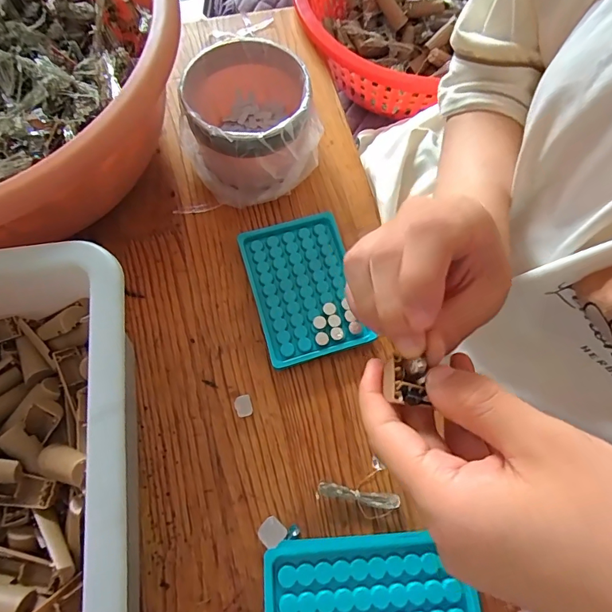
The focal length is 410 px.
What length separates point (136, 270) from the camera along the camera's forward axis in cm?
38.6

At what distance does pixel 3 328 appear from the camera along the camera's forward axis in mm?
304

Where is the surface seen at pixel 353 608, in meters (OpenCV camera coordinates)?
(0.030, 0.189, 0.267)

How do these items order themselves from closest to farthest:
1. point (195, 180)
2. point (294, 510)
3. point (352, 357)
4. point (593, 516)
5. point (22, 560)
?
point (593, 516), point (22, 560), point (294, 510), point (352, 357), point (195, 180)

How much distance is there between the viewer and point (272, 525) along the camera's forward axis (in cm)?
32.4

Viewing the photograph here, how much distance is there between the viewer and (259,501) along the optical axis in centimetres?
33.0

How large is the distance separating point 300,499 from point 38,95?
14.42 inches

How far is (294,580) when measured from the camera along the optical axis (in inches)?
10.64

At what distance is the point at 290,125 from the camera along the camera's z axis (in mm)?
343

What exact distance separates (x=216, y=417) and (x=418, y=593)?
188 mm

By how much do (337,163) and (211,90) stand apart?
14.6cm

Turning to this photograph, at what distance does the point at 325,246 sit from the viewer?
392 millimetres

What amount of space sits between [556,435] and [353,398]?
0.23 m

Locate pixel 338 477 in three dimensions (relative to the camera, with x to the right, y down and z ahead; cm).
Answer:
(2.6, 13.7, 33.9)

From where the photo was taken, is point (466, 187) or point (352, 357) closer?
point (466, 187)

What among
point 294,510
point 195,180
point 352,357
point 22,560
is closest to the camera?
point 22,560

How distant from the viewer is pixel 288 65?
0.38m

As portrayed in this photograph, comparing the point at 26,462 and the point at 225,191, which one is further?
the point at 225,191

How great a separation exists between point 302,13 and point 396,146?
212mm

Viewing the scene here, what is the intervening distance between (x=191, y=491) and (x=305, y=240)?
235 millimetres

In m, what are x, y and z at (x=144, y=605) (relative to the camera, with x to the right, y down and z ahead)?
(-0.117, 0.215, 0.308)

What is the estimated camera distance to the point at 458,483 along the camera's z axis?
135 mm

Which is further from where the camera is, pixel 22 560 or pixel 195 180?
pixel 195 180
